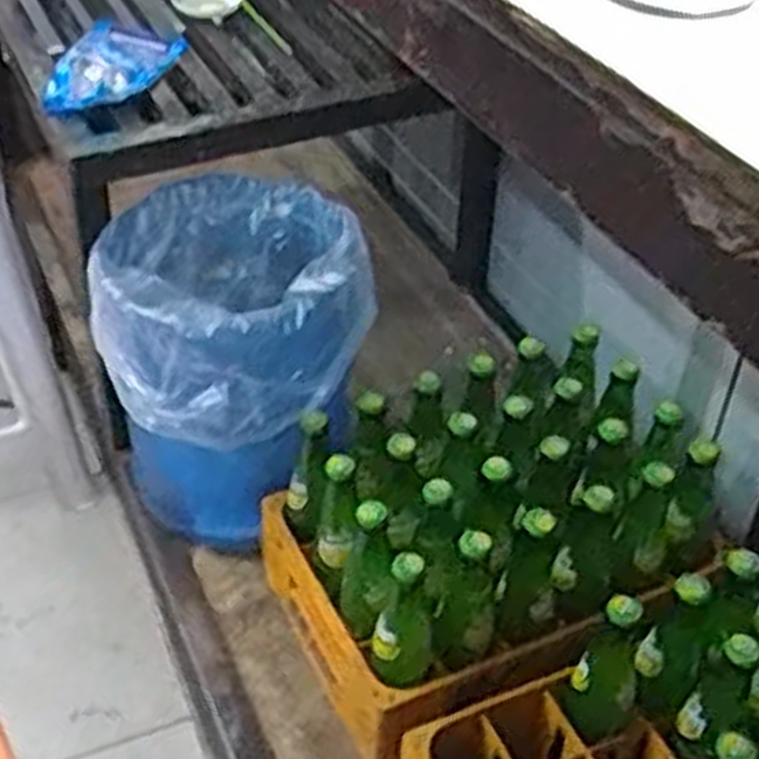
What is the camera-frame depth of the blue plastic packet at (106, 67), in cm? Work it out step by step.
Edge pixels: (42, 105), (185, 39)
Real size parallel to the image plane ≈ 17.4 cm
Size in the image = √((185 − 42)² + (105 − 39)²) = 157 px
Focal length ≈ 1100 px
Distance from the camera = focal length × real size ÷ size in the image = 1100 × 17.4 ÷ 157 = 121.9 cm
